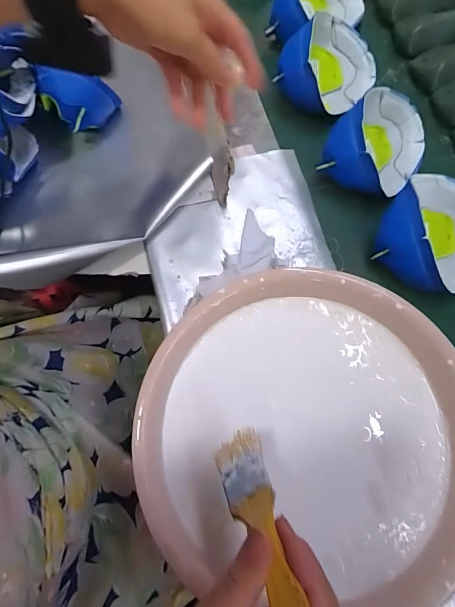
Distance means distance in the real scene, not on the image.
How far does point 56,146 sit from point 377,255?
1.679ft

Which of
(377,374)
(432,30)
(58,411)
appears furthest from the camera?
(432,30)

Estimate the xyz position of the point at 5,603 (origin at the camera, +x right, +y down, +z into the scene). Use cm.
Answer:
(-14.5, 19.6, 24.2)

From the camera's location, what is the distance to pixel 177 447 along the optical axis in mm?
368

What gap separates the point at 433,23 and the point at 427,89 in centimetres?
11.9

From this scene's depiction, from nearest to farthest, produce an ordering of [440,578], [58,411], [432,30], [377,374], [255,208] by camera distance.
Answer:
1. [440,578]
2. [377,374]
3. [58,411]
4. [255,208]
5. [432,30]

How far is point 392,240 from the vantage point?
499 millimetres

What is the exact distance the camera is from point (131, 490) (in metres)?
0.420

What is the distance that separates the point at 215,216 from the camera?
1.763ft

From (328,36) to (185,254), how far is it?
47.0 cm

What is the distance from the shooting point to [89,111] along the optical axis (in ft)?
1.773

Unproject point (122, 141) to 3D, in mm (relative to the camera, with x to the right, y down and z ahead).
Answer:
(-168, -260, 589)

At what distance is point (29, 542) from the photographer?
0.894 ft

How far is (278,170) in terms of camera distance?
56.7 cm

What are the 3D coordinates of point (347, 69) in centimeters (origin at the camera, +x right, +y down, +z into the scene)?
(22.3, -43.3, 67.0)

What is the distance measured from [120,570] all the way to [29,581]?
0.157 metres

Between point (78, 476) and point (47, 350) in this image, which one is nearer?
point (78, 476)

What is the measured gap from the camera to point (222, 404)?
402mm

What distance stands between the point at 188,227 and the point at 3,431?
1.095 feet

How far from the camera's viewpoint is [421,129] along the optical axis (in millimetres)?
613

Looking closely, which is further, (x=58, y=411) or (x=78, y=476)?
(x=58, y=411)

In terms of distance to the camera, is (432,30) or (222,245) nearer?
(222,245)

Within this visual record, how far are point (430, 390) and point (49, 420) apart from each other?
0.404m
